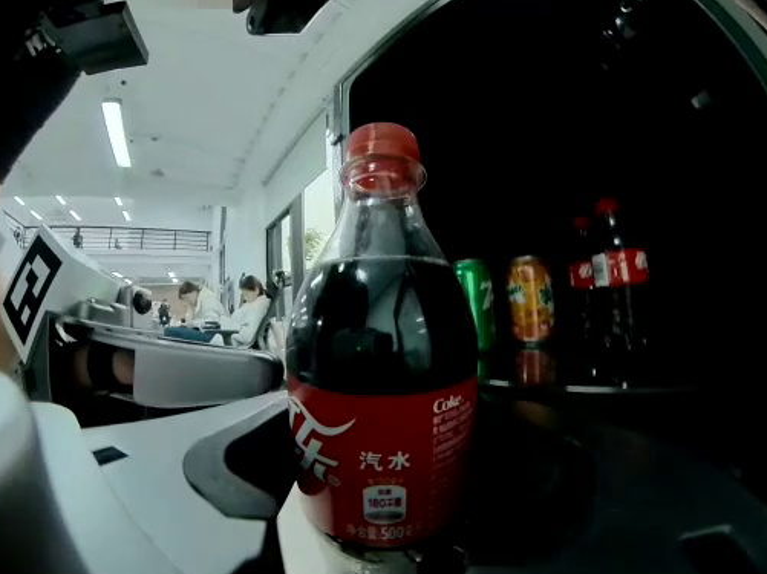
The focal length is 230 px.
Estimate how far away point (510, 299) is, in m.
0.283
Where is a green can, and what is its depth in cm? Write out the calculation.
Position in the image: (473, 271)
Edge pixels: (467, 258), (494, 345)
Apparent size = √((494 − 467)² + (345 − 258)²) = 91 px
Physical size ≈ 11.0 cm
Depth = focal length × physical size ÷ apparent size = 230 × 11.0 ÷ 91 = 27.8 cm
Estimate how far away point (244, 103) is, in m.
1.895
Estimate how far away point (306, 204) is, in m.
2.209
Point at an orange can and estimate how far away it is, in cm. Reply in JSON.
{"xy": [530, 285], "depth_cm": 26.0}
